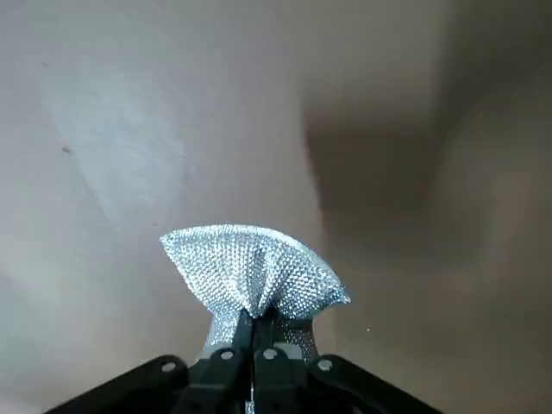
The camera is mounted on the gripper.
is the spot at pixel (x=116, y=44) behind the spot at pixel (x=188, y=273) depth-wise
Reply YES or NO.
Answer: YES
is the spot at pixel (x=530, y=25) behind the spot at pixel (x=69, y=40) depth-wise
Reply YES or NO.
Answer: NO
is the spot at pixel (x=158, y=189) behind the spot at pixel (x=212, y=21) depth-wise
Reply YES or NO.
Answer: YES
